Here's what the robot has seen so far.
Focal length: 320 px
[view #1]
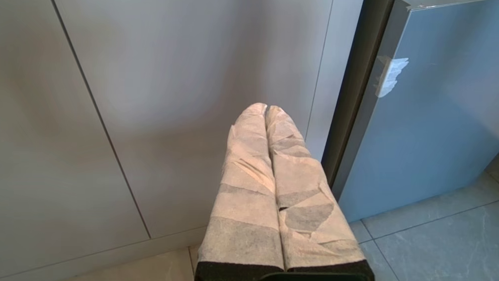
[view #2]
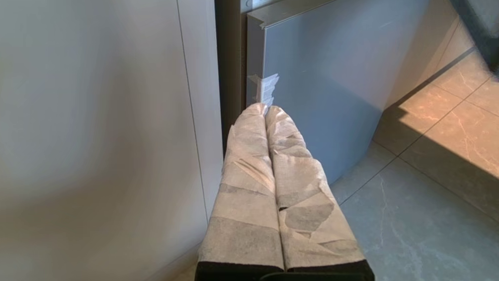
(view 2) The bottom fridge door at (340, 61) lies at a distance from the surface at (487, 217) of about 90.3 cm.
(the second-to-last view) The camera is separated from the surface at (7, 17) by 43.8 cm.
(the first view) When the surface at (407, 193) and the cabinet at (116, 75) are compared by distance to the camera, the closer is the cabinet at (116, 75).
